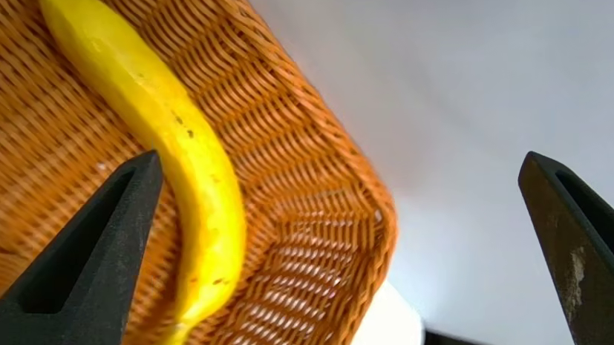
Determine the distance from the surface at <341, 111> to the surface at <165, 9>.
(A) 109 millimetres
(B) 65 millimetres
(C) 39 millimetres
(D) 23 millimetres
A
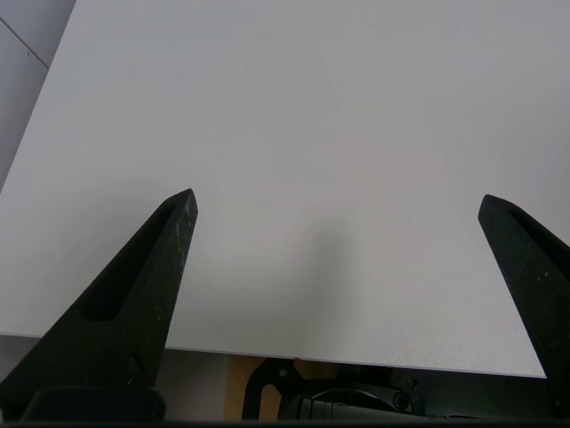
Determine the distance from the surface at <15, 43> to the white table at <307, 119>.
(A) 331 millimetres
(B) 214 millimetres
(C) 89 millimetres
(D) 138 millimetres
B
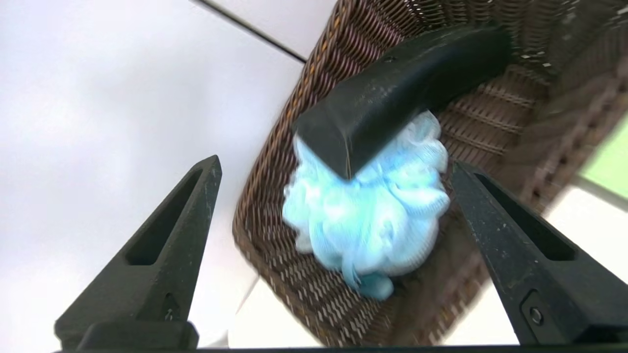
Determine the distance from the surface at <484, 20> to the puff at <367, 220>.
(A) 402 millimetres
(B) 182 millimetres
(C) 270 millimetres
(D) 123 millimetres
B
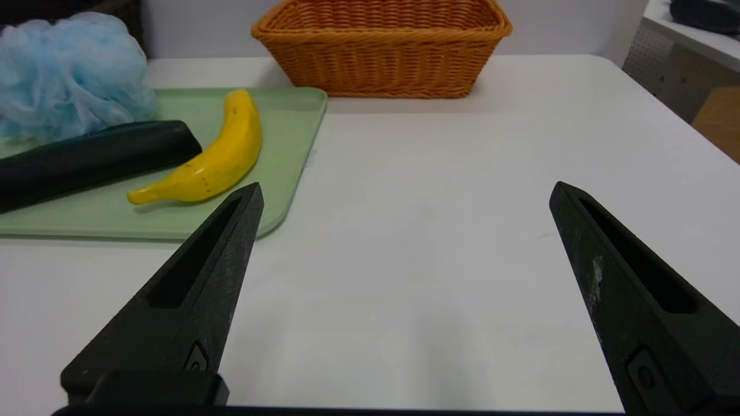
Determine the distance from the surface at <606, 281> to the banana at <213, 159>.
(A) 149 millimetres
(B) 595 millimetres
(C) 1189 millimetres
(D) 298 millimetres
D
